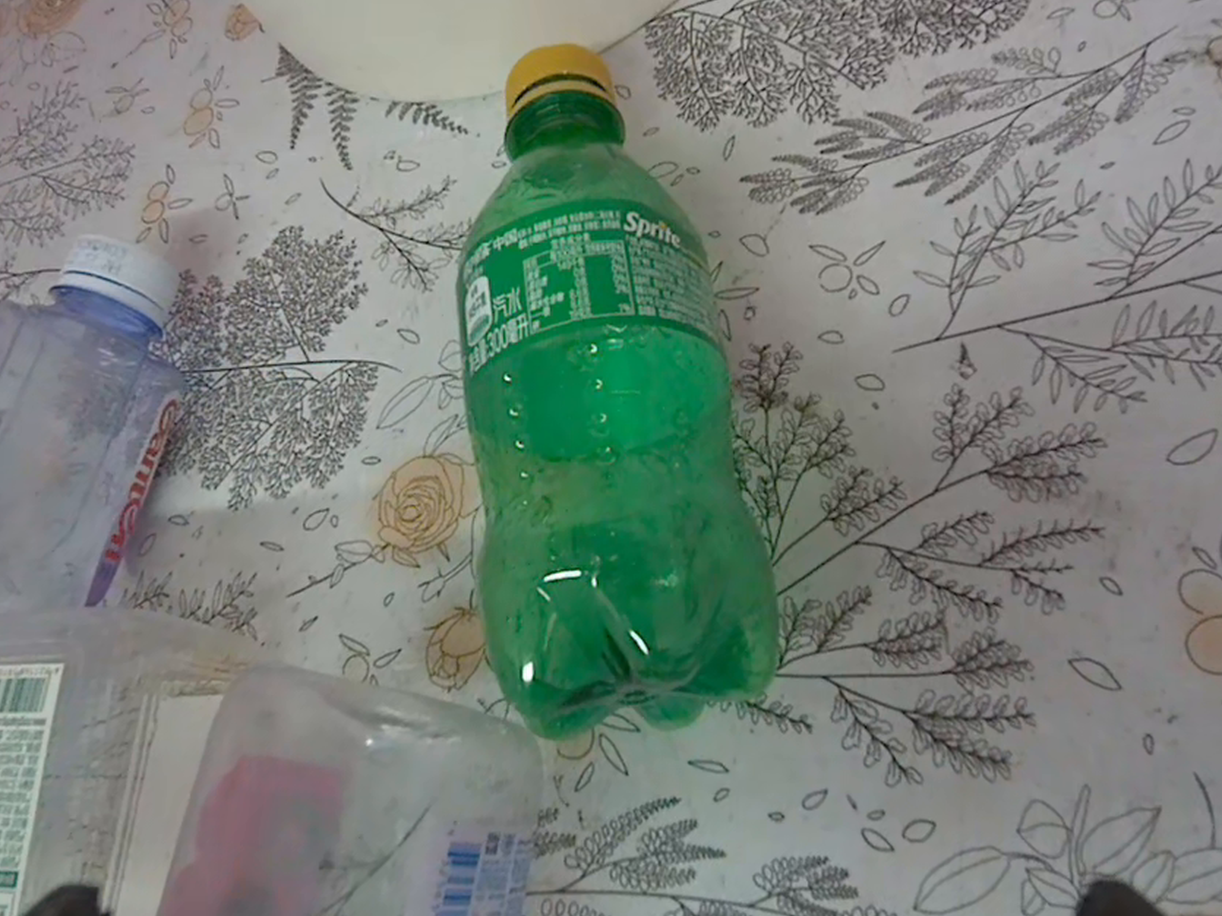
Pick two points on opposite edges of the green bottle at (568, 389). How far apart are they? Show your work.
Actual size ~ 5.7 cm
Edges: (466, 400), (728, 373)
Size in the image = sqrt((728 - 466)**2 + (400 - 373)**2) = 263 px
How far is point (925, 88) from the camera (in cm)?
26.8
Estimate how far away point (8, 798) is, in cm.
20.9
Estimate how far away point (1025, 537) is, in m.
0.217
